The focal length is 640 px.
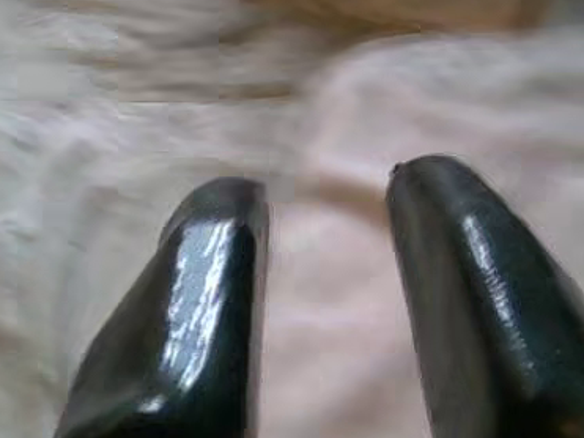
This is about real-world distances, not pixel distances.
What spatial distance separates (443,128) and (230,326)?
334 millimetres

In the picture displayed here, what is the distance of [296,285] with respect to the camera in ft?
1.031

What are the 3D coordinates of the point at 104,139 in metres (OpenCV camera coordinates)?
(-0.163, -0.070, 0.554)

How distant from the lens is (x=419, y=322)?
3.38 inches

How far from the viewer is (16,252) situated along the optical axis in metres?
0.472

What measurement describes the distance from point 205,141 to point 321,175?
0.209 m

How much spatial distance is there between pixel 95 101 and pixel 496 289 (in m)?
0.579

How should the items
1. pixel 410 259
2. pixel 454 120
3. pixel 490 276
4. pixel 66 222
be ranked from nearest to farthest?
pixel 490 276 < pixel 410 259 < pixel 454 120 < pixel 66 222

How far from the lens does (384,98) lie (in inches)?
15.76

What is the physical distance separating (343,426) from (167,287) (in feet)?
0.702

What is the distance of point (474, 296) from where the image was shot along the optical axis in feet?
0.216

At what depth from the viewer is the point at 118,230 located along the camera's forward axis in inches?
19.02

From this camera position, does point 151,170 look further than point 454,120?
Yes

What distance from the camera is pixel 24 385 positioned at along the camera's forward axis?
1.339ft

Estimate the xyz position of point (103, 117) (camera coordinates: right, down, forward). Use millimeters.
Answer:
(-171, -93, 574)

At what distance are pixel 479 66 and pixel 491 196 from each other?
35.9 cm

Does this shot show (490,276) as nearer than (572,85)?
Yes

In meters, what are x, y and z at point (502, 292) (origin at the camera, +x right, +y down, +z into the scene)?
(0.021, 0.007, 0.064)

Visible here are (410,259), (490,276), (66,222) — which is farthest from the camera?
(66,222)

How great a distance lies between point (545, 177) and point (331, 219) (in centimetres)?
11.7

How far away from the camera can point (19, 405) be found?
0.401m

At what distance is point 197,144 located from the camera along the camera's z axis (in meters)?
0.543

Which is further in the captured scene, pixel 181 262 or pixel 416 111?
pixel 416 111
